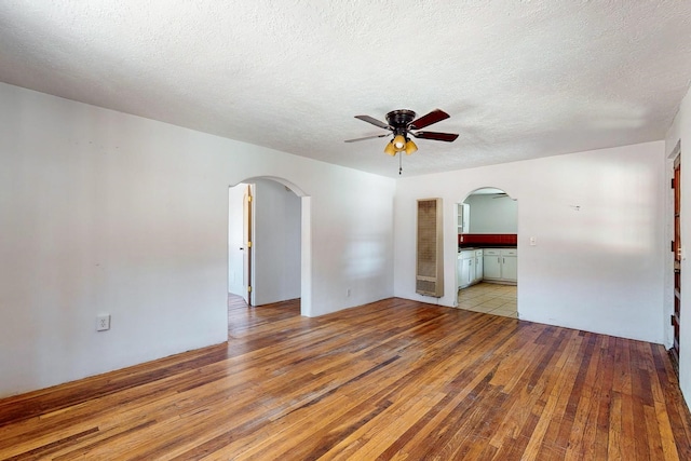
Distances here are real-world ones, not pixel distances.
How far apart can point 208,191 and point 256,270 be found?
2.30 m

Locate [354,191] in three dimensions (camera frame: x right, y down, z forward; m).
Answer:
(0.16, -0.68, 5.60)

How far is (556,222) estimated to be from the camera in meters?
4.56

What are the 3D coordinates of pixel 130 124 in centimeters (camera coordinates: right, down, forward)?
(-209, -103, 311)

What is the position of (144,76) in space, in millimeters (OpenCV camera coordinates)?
(-1450, -1112, 2307)

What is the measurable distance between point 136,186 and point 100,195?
0.30 m

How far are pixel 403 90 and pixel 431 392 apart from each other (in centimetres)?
244

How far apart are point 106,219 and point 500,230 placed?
28.5ft

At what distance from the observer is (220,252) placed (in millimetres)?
3764

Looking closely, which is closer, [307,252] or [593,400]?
[593,400]

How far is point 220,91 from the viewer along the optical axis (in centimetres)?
255

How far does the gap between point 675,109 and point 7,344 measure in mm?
5909

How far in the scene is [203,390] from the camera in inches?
104

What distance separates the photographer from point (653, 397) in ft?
8.39

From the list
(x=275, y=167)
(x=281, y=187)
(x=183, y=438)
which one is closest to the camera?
(x=183, y=438)

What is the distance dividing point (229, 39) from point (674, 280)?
4817 mm

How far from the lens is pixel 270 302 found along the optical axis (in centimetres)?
583

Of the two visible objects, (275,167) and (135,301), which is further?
(275,167)

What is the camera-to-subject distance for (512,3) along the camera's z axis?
1.56 metres

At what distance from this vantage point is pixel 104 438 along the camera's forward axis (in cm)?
202

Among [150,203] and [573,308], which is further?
[573,308]

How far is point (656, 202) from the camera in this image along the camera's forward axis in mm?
3857

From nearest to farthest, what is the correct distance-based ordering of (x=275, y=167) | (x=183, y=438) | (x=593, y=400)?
(x=183, y=438) < (x=593, y=400) < (x=275, y=167)
